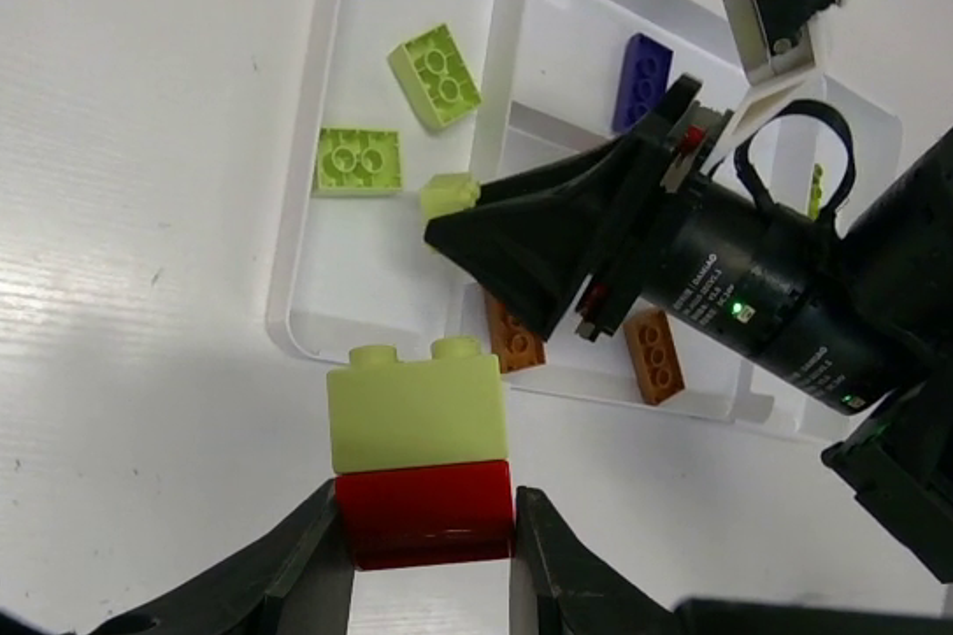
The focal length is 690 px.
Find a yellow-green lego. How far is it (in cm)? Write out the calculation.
Location: (416, 414)
Edge pixels: (329, 412), (502, 396)
Size in the image = sqrt((502 - 329)**2 + (412 - 396)**2) = 174 px
Actual size ~ 3.2 cm
Depth = focal length * actual size / size in the image = 690 * 3.2 / 174 = 12.7 cm
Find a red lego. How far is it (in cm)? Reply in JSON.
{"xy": [439, 513], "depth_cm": 12.7}
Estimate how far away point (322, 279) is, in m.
0.38
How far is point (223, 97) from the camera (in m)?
0.35
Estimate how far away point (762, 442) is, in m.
0.57
